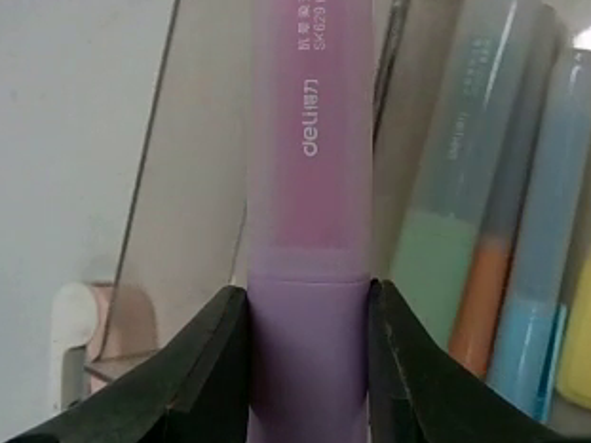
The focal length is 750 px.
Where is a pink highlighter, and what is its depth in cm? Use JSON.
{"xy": [310, 149], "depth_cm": 13.4}
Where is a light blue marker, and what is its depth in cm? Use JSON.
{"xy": [527, 339], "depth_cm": 21.6}
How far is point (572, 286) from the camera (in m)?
0.22
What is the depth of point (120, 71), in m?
0.33
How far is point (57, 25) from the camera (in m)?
0.35
